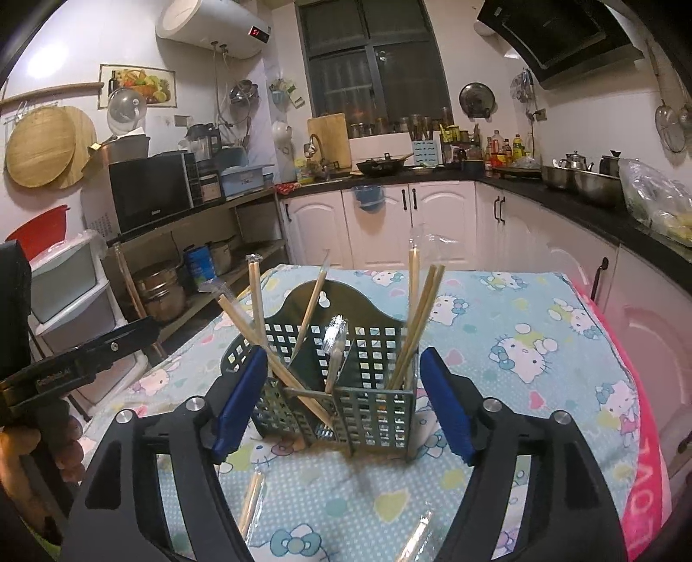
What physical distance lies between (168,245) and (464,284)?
4.629ft

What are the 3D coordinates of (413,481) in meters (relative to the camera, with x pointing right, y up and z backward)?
(0.064, -0.182, -0.189)

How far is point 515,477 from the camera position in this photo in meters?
0.157

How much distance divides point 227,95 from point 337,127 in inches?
36.21

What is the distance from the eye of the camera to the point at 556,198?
1.645 ft

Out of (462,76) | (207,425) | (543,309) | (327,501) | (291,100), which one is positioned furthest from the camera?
(291,100)

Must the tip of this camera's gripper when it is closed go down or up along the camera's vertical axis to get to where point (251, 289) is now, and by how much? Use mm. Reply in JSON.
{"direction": "up", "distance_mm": 31}

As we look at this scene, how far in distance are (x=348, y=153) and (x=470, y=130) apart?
3.245 feet

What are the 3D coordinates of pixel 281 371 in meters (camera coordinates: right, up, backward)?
(-0.052, -0.072, -0.208)

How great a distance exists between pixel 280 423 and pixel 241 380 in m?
0.190

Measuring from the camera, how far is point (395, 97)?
1.746 m

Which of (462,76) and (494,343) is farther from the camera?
(462,76)

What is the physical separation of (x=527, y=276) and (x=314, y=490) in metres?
0.576

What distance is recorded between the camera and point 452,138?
1.637m

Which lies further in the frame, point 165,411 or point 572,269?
point 572,269

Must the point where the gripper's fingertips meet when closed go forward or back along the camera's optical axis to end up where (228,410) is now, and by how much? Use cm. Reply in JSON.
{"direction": "back", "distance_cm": 5.5}

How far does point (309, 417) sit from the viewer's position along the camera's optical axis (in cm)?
23.0

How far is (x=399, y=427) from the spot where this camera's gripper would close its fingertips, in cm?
11.8

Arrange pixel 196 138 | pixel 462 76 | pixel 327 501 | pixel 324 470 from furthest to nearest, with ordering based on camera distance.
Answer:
pixel 462 76 → pixel 196 138 → pixel 324 470 → pixel 327 501

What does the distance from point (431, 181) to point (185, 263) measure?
1372 millimetres

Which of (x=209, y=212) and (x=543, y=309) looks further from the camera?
(x=209, y=212)

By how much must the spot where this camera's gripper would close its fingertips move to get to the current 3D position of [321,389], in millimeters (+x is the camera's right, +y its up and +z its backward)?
(-27, -79, -148)

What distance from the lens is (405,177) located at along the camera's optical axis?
1.438 meters

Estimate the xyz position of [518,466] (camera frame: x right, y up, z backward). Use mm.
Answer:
(164, -172, -164)

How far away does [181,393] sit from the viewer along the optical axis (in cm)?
33.1

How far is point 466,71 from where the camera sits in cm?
140.1

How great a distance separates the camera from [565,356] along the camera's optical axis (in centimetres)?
27.3
